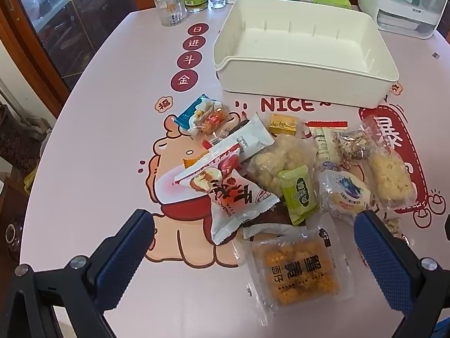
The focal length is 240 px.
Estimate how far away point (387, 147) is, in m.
0.310
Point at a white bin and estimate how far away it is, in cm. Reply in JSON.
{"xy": [279, 48], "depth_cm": 49.4}
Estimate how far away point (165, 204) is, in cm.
31.1
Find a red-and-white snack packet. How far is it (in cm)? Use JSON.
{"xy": [238, 201], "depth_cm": 25.9}
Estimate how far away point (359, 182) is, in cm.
29.5
